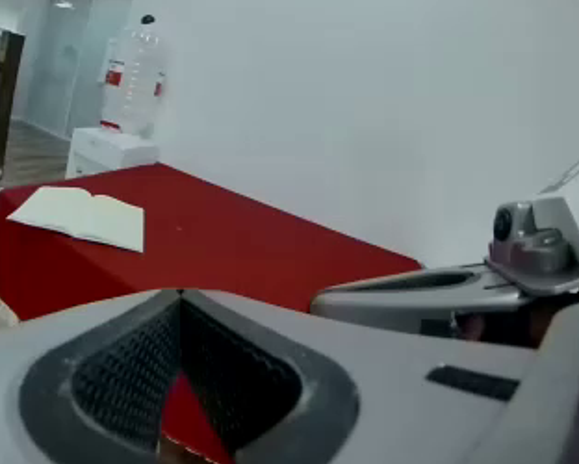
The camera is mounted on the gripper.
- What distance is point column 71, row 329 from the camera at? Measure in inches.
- The camera is 2.5 in from point column 71, row 329.
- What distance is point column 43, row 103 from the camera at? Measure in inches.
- The camera is 119.4 in from point column 43, row 103.
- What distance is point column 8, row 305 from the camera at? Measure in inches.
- The camera is 20.8 in from point column 8, row 305.
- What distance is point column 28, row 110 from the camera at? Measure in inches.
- The camera is 120.9 in from point column 28, row 110.
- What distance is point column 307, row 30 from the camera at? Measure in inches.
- The camera is 37.9 in from point column 307, row 30.
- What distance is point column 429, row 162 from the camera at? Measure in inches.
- The camera is 43.1 in from point column 429, row 162.
